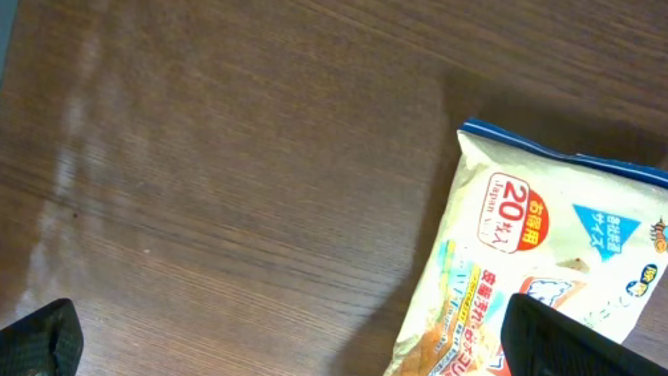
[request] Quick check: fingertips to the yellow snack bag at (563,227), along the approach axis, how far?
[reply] About 10.8 centimetres
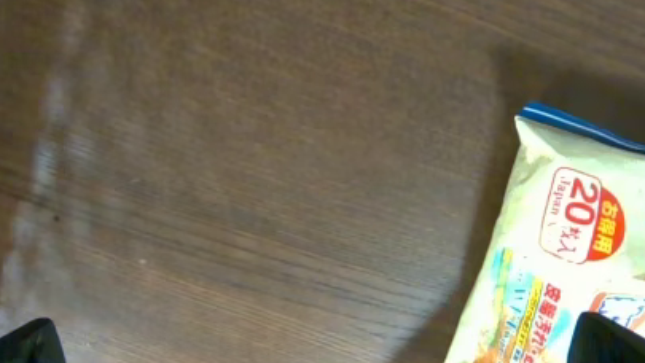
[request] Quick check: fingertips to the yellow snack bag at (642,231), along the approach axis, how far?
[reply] About 10.9 centimetres
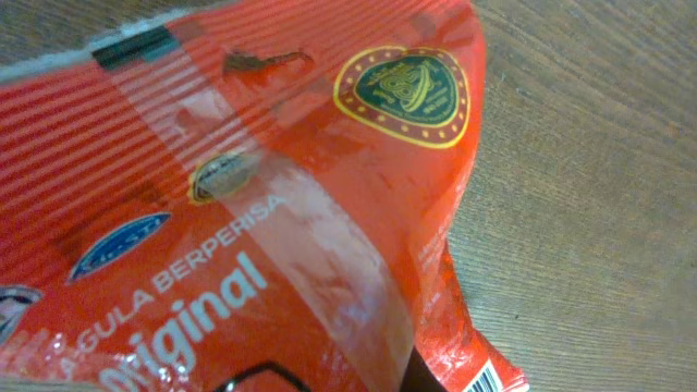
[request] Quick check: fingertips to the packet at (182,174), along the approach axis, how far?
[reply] About 1.5 centimetres
